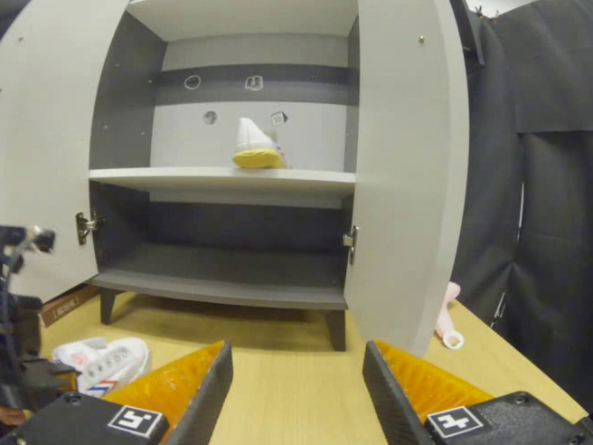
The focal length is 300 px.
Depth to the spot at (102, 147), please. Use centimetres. 45.6
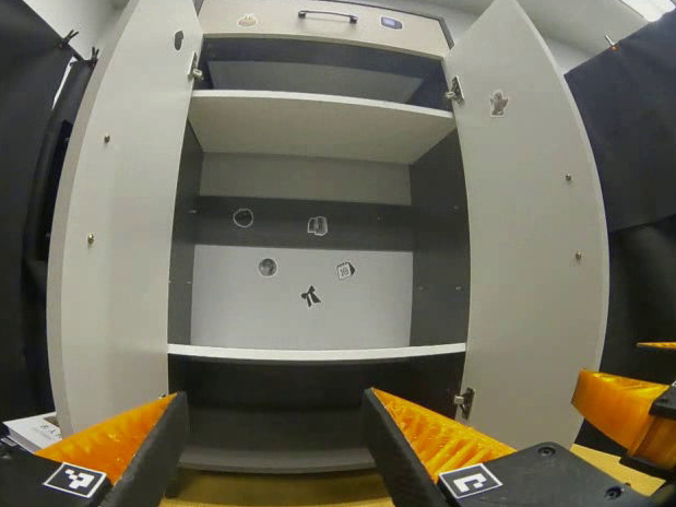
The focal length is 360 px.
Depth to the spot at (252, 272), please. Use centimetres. 71.6
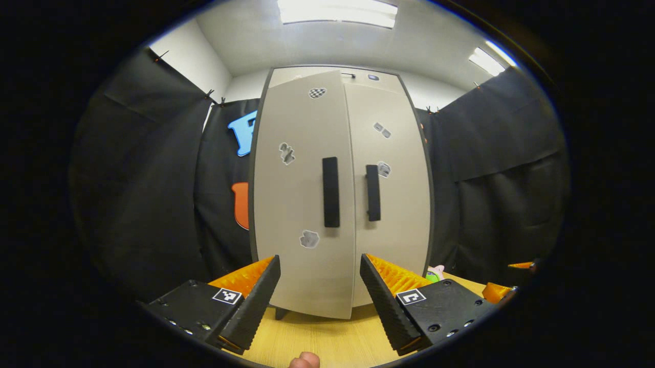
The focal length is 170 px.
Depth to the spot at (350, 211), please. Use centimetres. 32.0
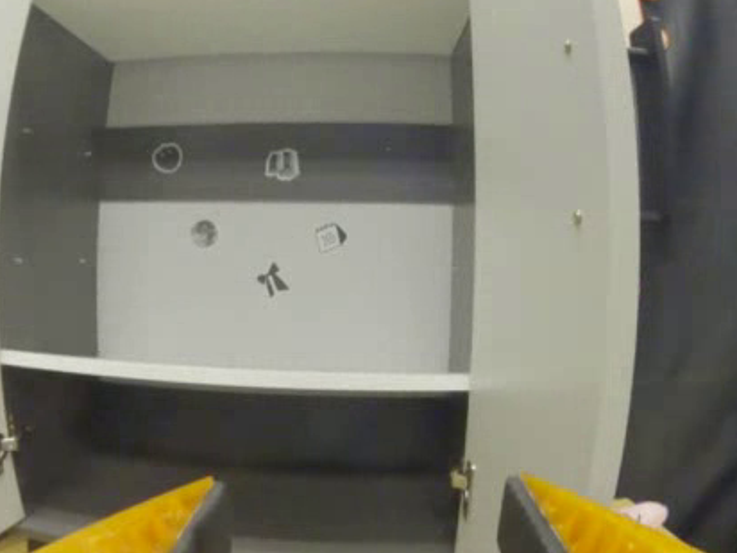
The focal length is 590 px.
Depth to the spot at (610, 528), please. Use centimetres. 11.1
